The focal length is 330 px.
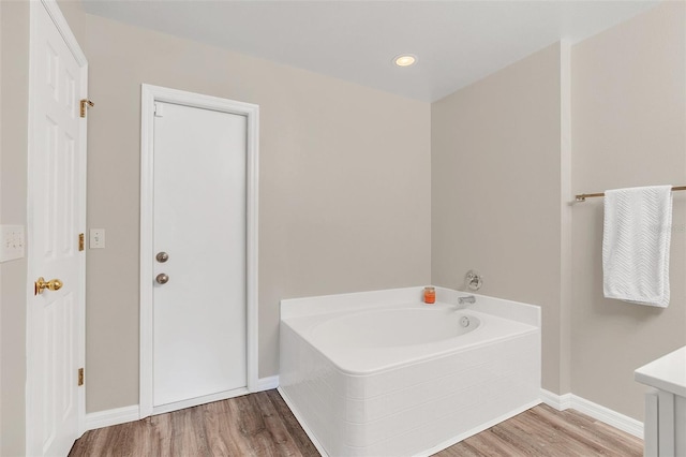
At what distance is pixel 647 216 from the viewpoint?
1.74m

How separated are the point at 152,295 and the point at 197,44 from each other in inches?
64.6

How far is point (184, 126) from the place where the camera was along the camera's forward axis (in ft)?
7.05

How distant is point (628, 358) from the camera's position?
1856 millimetres

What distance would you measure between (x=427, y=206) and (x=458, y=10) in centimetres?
163

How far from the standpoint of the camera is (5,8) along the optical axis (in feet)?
3.31

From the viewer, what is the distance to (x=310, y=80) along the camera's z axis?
8.22 feet

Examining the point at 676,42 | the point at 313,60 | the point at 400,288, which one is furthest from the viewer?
the point at 400,288

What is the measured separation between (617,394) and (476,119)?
2043 mm

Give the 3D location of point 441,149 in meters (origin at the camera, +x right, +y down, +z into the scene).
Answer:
(0.89, -0.72, 2.98)

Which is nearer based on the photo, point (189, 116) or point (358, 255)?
point (189, 116)

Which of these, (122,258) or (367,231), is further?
(367,231)

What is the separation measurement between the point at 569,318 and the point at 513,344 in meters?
0.43

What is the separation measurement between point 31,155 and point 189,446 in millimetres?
1544

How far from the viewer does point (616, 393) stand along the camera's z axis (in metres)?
1.90

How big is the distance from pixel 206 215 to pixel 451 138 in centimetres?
210

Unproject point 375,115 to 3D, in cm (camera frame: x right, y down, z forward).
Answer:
(28, -97, 279)

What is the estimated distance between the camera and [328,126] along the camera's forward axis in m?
2.58

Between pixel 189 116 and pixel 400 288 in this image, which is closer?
pixel 189 116

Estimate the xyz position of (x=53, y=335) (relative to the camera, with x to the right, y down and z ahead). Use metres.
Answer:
(-1.25, 0.46, 1.42)

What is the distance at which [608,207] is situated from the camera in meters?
1.88

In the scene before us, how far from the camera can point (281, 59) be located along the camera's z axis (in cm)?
234

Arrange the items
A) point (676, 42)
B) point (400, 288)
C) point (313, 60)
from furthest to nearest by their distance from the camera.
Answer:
point (400, 288), point (313, 60), point (676, 42)
